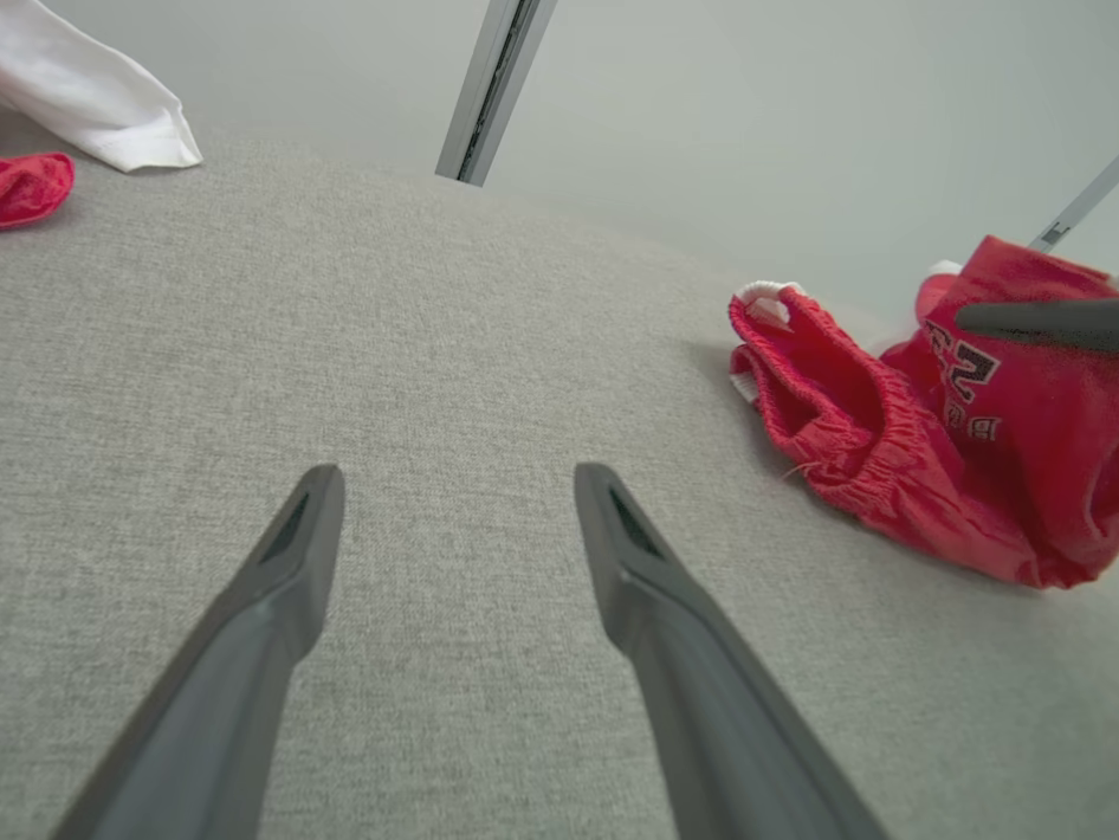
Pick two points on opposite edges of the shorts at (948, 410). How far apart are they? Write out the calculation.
Real size ~ 12.8 cm
Edge pixels: (947, 265), (950, 562)
Size in the image = sqrt((950 - 947)**2 + (562 - 265)**2) = 297 px
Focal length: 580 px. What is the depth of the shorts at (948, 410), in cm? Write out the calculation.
Depth = focal length * real size / size in the image = 580 * 12.8 / 297 = 25.0 cm
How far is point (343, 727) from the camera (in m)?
0.13
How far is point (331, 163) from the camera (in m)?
0.34
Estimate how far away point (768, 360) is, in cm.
25.9
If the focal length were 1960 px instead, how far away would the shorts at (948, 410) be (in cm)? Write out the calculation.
Depth = focal length * real size / size in the image = 1960 * 12.8 / 297 = 84.5 cm
